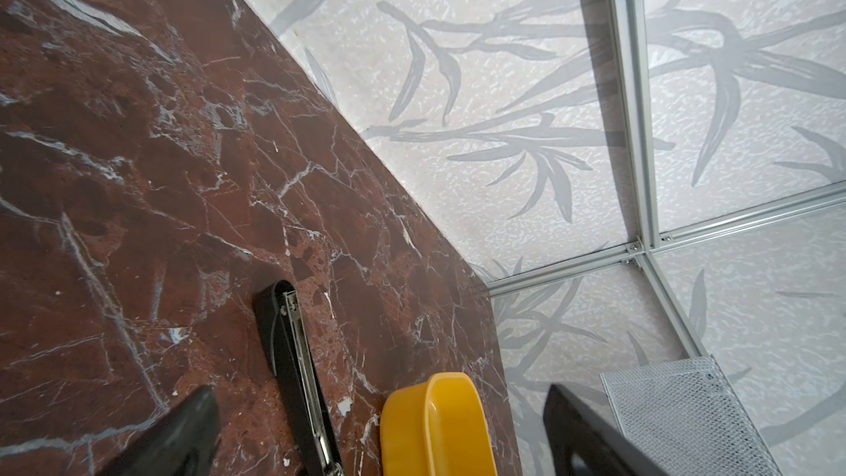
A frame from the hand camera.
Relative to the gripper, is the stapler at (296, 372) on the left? yes
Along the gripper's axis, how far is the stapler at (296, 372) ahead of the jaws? 0.11 meters
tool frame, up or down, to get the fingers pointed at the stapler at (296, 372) down
